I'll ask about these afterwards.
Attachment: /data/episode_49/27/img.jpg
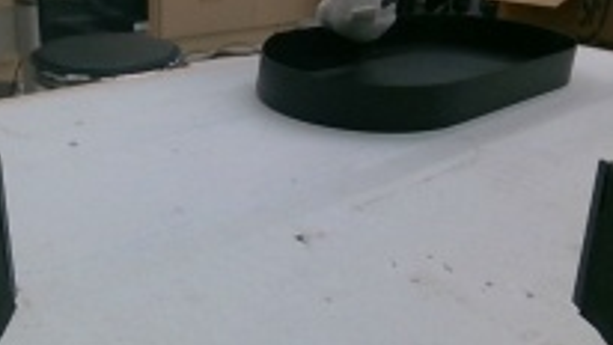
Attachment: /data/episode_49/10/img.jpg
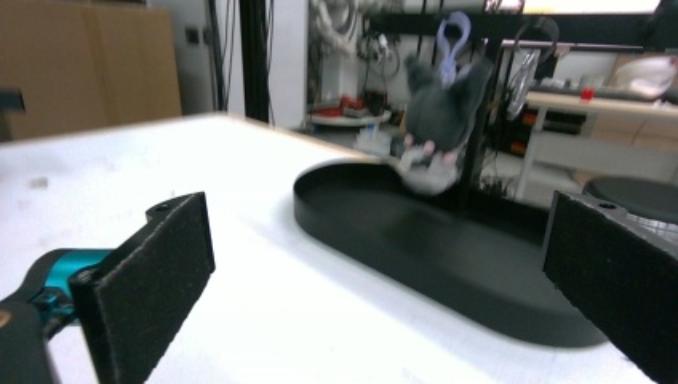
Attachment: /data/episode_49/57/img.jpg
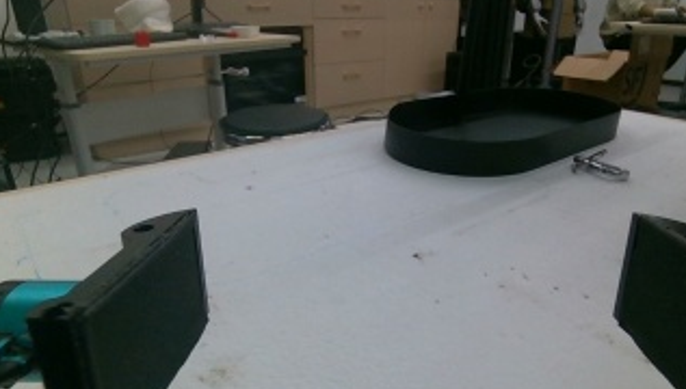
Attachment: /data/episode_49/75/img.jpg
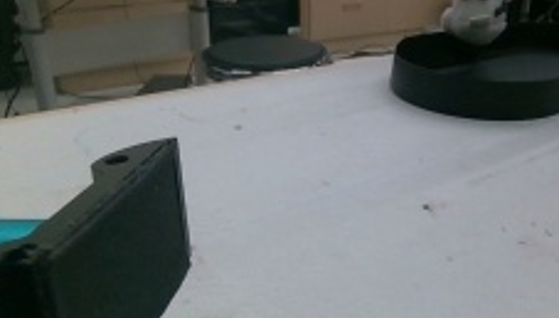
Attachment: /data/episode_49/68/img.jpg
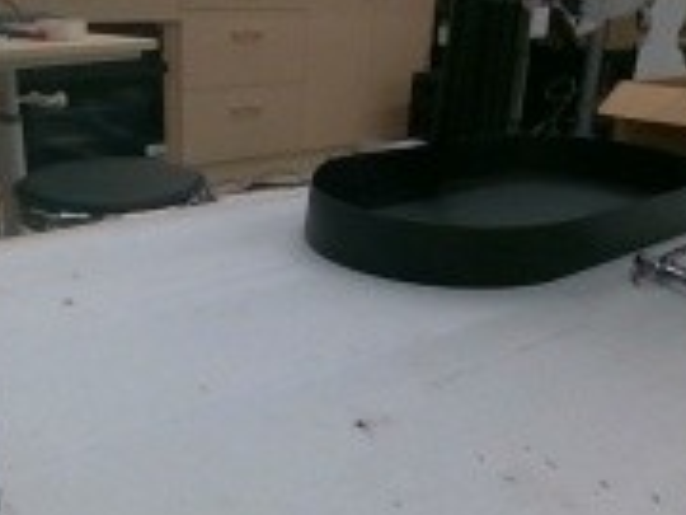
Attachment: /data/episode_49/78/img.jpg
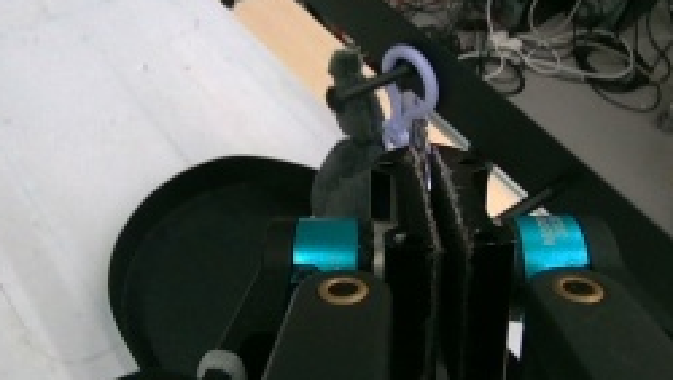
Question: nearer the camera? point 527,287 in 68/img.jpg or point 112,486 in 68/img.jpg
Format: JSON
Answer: {"answer": "point 112,486 in 68/img.jpg"}

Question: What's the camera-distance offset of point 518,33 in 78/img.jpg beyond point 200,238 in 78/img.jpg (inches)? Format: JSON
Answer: {"answer_in": 48.2}

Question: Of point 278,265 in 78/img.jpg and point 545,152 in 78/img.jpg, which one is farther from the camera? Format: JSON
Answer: {"answer": "point 545,152 in 78/img.jpg"}

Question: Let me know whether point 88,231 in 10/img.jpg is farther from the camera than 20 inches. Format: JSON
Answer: {"answer": false}

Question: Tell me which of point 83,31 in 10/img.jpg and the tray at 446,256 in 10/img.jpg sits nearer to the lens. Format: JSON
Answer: {"answer": "tray at 446,256 in 10/img.jpg"}

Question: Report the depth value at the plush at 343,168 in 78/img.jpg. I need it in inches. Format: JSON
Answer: {"answer_in": 10.0}

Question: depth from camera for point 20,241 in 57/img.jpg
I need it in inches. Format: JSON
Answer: {"answer_in": 11.3}

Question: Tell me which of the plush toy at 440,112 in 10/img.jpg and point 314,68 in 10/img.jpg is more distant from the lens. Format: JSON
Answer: {"answer": "point 314,68 in 10/img.jpg"}

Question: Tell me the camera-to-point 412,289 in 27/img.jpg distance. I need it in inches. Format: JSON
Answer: {"answer_in": 9.7}

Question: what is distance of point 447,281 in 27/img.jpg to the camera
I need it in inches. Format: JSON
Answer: {"answer_in": 10.0}

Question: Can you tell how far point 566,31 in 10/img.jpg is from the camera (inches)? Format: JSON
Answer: {"answer_in": 9.7}

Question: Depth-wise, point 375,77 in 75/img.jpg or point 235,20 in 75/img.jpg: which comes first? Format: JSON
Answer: {"answer": "point 375,77 in 75/img.jpg"}

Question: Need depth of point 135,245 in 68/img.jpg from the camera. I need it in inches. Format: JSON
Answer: {"answer_in": 17.0}

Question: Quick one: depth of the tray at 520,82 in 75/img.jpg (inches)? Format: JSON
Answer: {"answer_in": 14.1}

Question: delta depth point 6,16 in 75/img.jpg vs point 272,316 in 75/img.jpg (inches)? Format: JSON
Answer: {"answer_in": 78.1}

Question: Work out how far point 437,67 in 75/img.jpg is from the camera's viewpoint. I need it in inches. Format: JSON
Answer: {"answer_in": 19.5}

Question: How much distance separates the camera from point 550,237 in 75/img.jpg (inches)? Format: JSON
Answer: {"answer_in": 9.1}

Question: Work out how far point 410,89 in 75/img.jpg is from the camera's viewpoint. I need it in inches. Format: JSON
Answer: {"answer_in": 15.9}

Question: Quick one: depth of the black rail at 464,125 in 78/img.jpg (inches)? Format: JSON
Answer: {"answer_in": 8.0}

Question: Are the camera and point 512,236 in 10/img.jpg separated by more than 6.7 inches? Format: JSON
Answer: {"answer": true}

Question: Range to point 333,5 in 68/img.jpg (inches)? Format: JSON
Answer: {"answer_in": 129.1}

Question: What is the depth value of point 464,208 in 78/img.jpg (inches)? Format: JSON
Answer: {"answer_in": 3.4}

